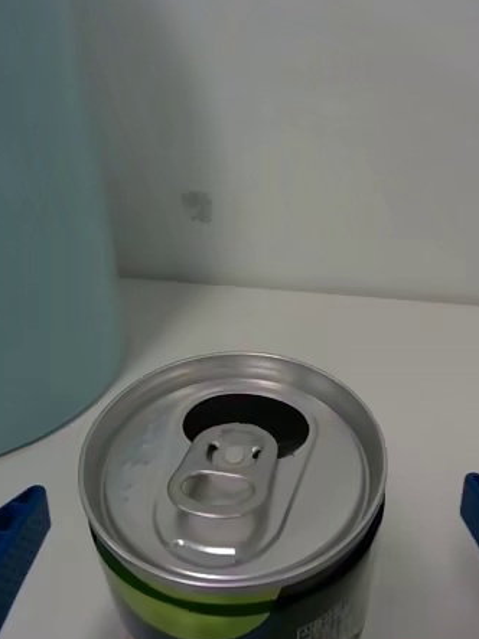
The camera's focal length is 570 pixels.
- the surface at (x=388, y=206) depth estimate (m): 0.299
- the surface at (x=456, y=72) depth from viewpoint (m): 0.258
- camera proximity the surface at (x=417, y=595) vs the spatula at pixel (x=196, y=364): no spatula in this image
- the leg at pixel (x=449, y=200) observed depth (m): not in the image
- glossy can (x, y): (x=234, y=548)
